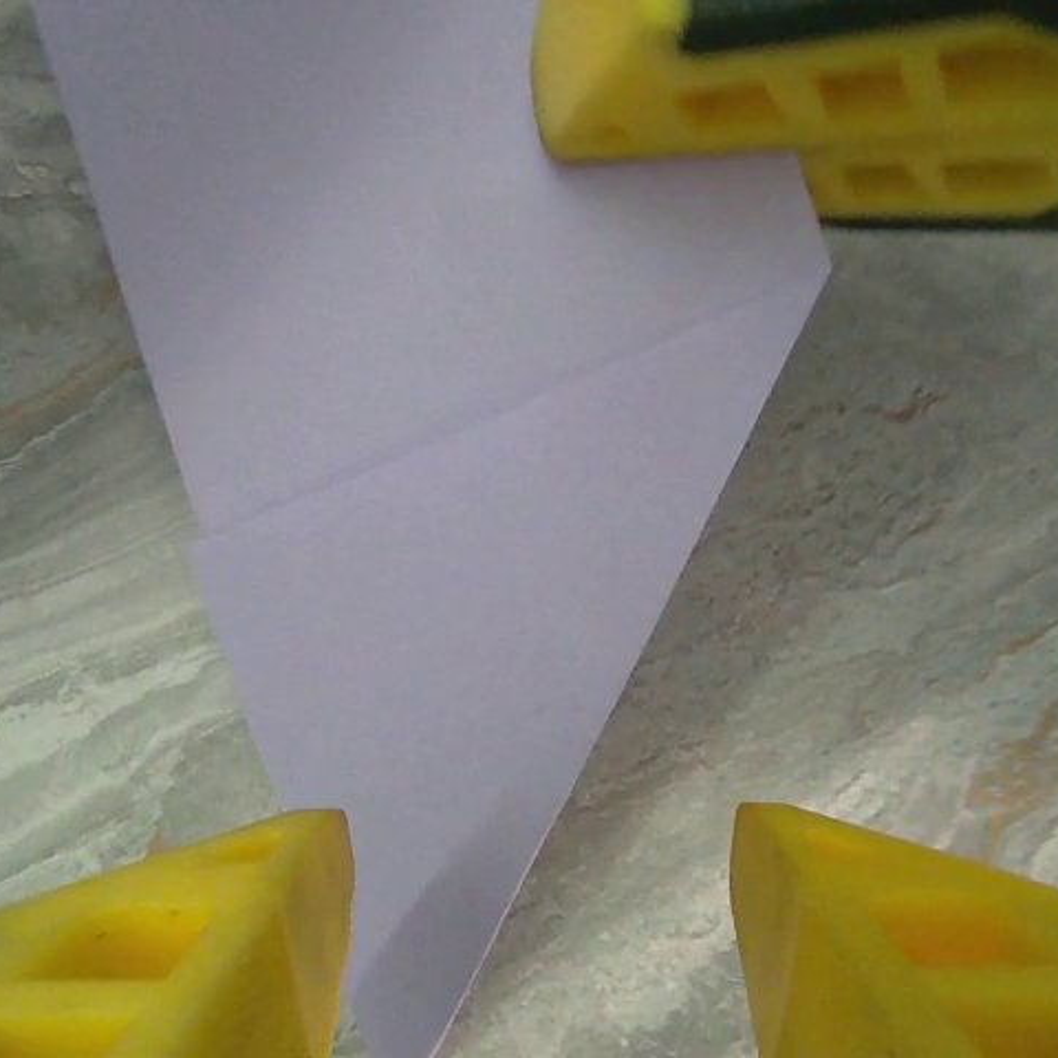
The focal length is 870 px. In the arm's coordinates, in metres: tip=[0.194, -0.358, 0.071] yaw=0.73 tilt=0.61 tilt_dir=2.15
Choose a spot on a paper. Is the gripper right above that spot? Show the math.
Paper: pixel (463, 373)
Where the gripper would land: (516, 809)
Error right in the image ≈ -0.009 m
Error up in the image ≈ 0.056 m
Image right, in the arm's axes = (cos(yaw), sin(yaw)) = (cos(0.73), sin(0.73)) = (0.745, 0.667)
Image up, in the arm's axes = (-sin(yaw), cos(yaw)) = (-0.667, 0.745)
Move = error right · image right + error up · image up = -0.009 · (0.745, 0.667) + 0.056 · (-0.667, 0.745) = (-0.044, 0.036) m
New position = tip + move = (0.194, -0.358) + (-0.044, 0.036) = (0.150, -0.322) m
Distance to move = √((-0.044)² + 0.036²) = 0.057 m
Lined up (within 0.02 m)? 0.057 ≥ 0.02, so no
